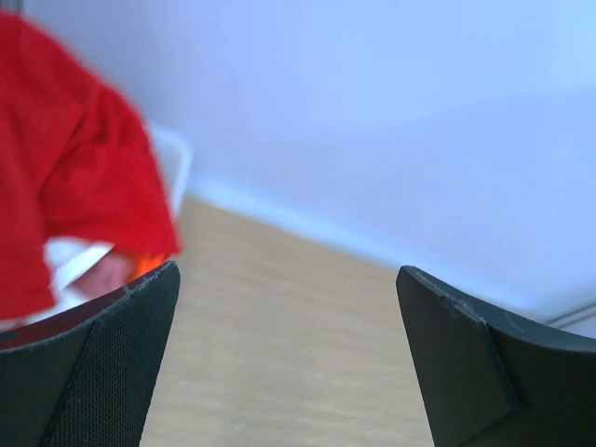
Estimate how far from the lens the red shirt at pixel (56,187) is.
29.2 centimeters.
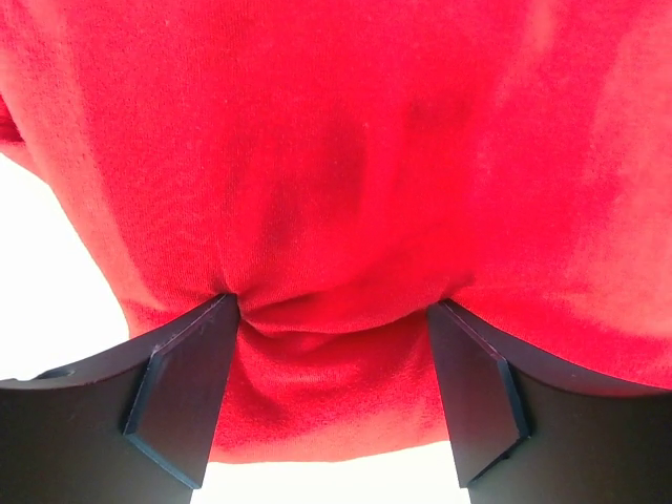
Estimate how far from the lens the point at (588,165) is.
12.0 centimeters.
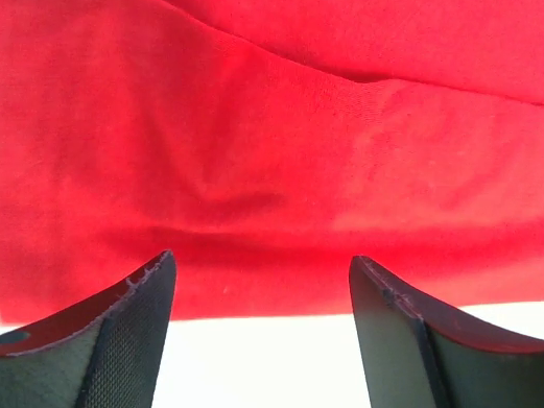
Estimate how far from the lens the red hem at pixel (254,284) is.
19.2 centimeters.
